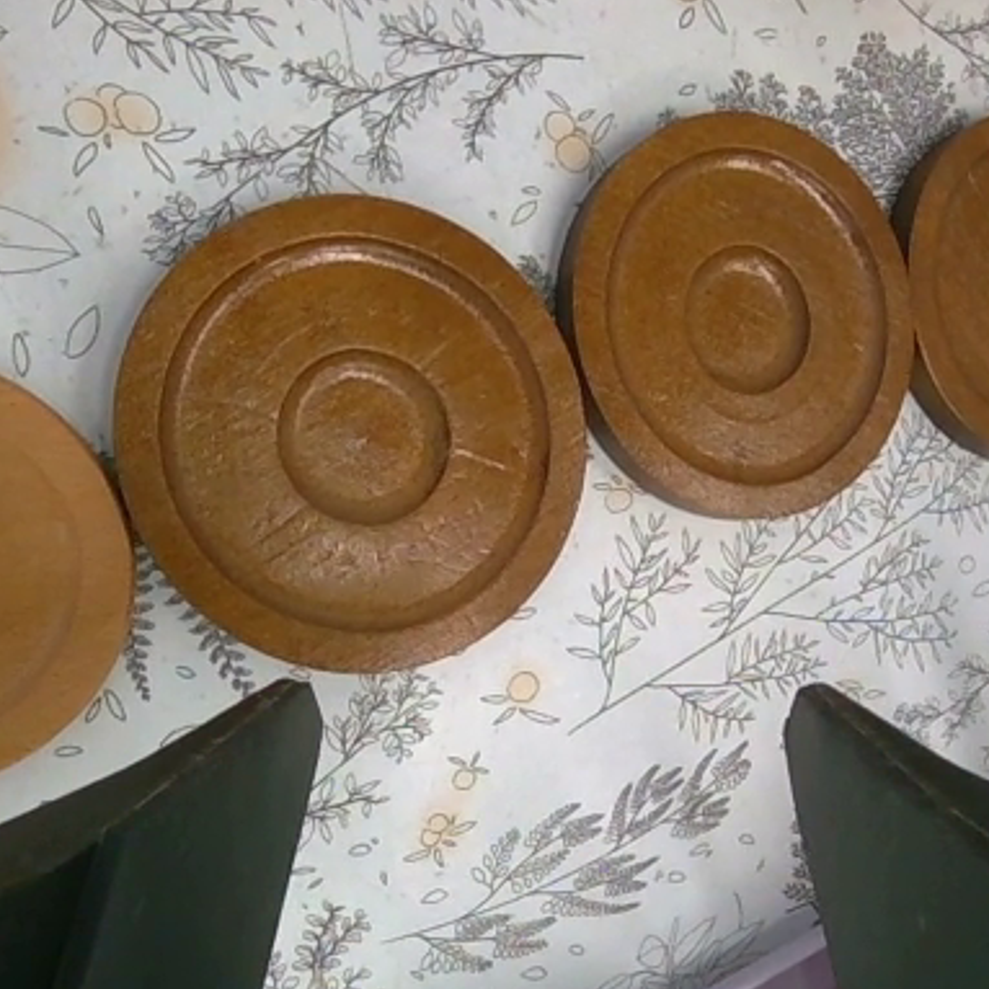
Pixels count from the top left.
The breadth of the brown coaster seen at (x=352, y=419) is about 10.6 cm.
